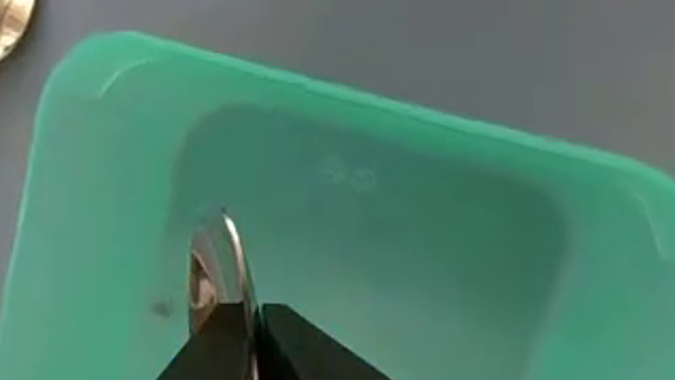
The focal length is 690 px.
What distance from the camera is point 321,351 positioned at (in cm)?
8.7

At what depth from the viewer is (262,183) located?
7.83 inches

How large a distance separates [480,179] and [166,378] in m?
0.130

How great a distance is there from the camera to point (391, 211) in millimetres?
194

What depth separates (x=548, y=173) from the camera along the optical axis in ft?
0.611

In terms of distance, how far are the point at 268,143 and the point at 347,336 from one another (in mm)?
59

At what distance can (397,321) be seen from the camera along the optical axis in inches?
7.73

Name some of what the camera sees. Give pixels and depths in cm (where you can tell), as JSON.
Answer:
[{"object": "teal bin", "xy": [629, 249], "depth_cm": 18.5}, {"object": "silver spoon", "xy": [221, 260]}]

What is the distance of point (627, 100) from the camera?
0.186 m

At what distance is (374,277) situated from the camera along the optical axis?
0.644ft

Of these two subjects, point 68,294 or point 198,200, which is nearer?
point 68,294

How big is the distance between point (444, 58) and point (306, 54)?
0.036 meters

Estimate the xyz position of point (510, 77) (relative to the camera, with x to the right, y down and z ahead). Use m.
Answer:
(0.043, -0.028, 0.189)

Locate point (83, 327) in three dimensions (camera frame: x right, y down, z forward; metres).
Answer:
(-0.075, 0.041, 0.195)

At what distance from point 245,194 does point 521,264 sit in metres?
0.076

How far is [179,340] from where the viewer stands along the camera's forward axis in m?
0.206
